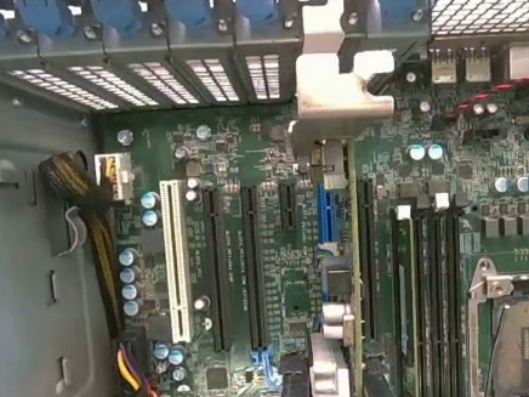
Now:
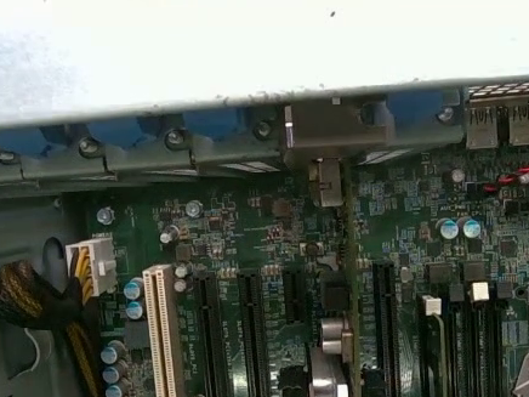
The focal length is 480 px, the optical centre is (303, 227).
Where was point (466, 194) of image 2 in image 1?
[431, 125]
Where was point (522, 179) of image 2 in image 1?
[476, 109]
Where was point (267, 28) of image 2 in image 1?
out of view
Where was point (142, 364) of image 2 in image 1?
[154, 269]
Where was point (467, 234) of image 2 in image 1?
[432, 156]
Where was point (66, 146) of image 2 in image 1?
[141, 25]
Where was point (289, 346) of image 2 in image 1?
[282, 253]
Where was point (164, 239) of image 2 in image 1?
[178, 156]
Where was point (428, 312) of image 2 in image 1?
[400, 217]
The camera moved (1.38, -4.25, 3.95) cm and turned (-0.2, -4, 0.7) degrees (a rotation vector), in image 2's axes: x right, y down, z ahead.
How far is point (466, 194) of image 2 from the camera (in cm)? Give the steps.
Match in image 1: (431, 125)
Lens distortion: small
Without the rotation = (431, 125) rotated by (0.2, 4, -0.7) degrees = (466, 119)
Shift in y = 119 − 194 = -75 px
Pixels from centre = 119 − 227 = -108 px
Depth = (focal length × move down − pixels from centre × move ahead) ÷ shift = (480 × (-4.25) − (-108) × 3.95) ÷ (-75) = (-2040 − (-426.6)) ÷ (-75) = -1613.4 ÷ (-75) = 21.5 cm
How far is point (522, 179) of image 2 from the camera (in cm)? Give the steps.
Match in image 1: (476, 109)
Lens distortion: small
Without the rotation = (476, 109) rotated by (0.2, 4, -0.7) degrees = (514, 101)
Shift in y = 101 − 179 = -78 px
Pixels from centre = 101 − 227 = -126 px
Depth = (focal length × move down − pixels from centre × move ahead) ÷ shift = (480 × (-4.25) − (-126) × 3.95) ÷ (-78) = (-2040 − (-497.7)) ÷ (-78) = -1542.3 ÷ (-78) = 19.8 cm
